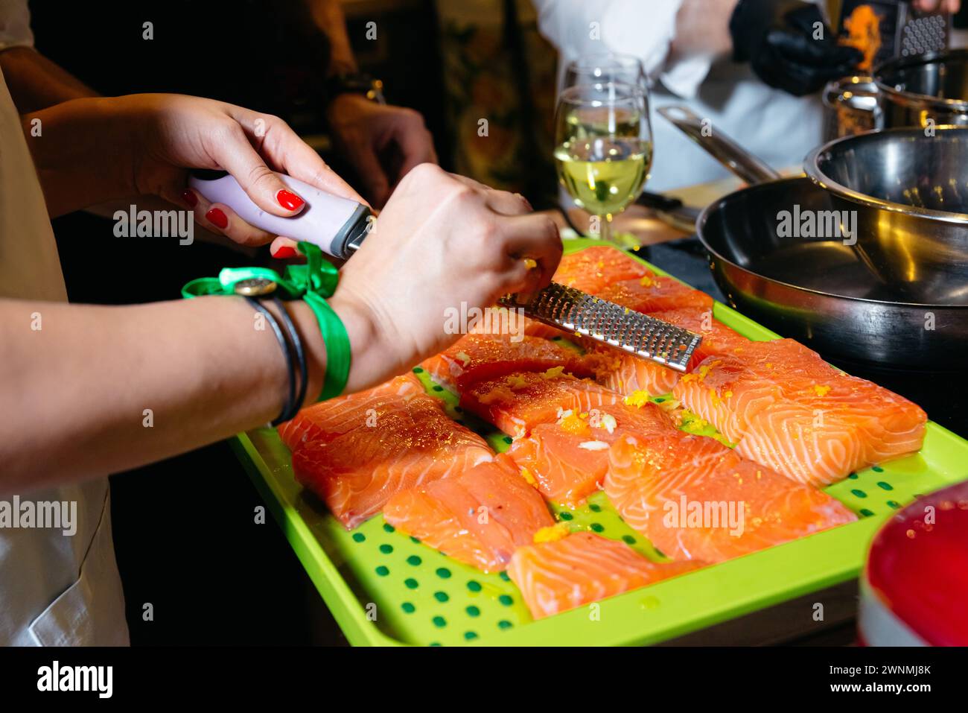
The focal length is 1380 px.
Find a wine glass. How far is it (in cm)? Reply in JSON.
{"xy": [603, 147], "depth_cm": 114.7}
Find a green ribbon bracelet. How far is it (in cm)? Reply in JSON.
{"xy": [293, 287], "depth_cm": 73.8}
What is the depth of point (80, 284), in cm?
118.9
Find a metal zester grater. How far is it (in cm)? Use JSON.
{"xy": [610, 325], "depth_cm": 88.3}
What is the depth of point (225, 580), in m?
1.165
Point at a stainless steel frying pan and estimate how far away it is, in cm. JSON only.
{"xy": [820, 284], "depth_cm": 100.9}
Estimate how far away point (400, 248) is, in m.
0.756
